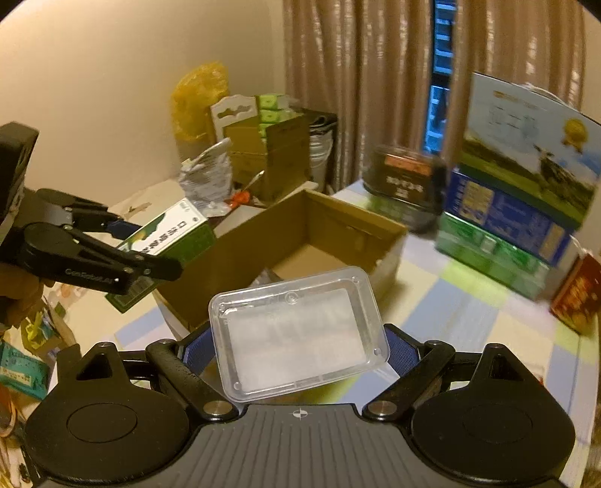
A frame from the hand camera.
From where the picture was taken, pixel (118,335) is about 416 mm away.
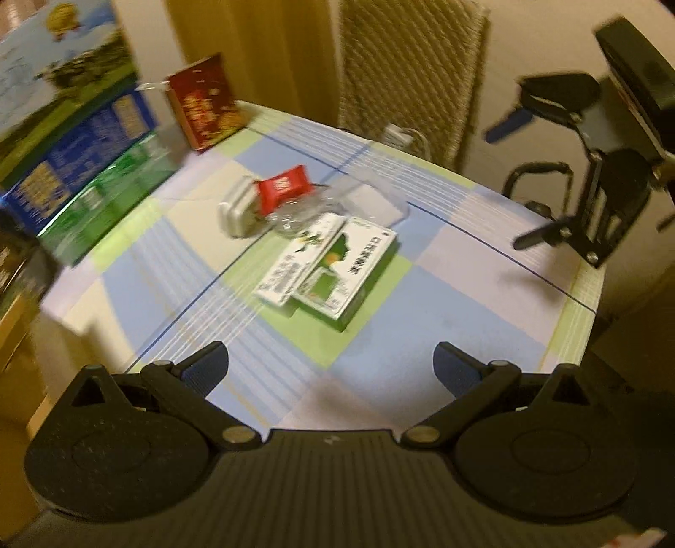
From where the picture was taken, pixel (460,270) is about 324 mm away.
